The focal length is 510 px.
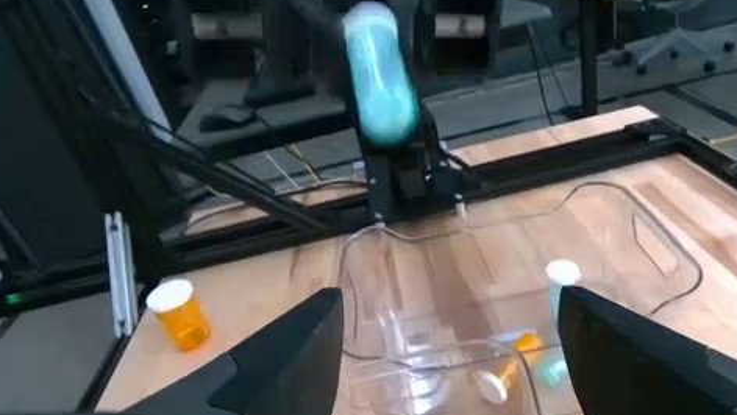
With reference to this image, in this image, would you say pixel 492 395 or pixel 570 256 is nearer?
pixel 492 395

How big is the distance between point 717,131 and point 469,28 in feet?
8.97

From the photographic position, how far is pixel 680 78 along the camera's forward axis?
10.091ft

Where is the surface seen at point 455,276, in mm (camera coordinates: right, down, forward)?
(96, 76, 547)

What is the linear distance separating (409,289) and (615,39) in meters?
3.54

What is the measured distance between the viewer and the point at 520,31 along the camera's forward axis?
975 millimetres

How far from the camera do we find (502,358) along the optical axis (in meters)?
0.43

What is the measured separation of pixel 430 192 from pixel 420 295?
0.18m

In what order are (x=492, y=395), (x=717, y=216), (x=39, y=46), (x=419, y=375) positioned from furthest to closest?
(x=39, y=46) > (x=717, y=216) > (x=419, y=375) > (x=492, y=395)

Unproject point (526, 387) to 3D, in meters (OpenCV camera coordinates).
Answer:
(0.129, 0.146, 0.397)

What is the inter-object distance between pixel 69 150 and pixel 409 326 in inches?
17.49

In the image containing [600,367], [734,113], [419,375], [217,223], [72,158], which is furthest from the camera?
[734,113]

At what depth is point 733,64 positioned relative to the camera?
308.6 cm

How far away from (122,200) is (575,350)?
2.156 feet

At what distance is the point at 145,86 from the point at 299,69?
3.56 meters

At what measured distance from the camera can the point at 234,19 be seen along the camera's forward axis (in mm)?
275

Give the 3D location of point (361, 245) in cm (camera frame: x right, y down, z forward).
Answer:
(-0.7, 4.9, 64.9)

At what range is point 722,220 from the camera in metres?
0.52

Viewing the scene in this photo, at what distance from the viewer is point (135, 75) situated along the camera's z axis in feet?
11.21

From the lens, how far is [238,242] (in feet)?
2.33

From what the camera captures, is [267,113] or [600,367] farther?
[267,113]

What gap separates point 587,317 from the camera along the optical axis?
0.09 metres

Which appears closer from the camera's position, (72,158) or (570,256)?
(570,256)
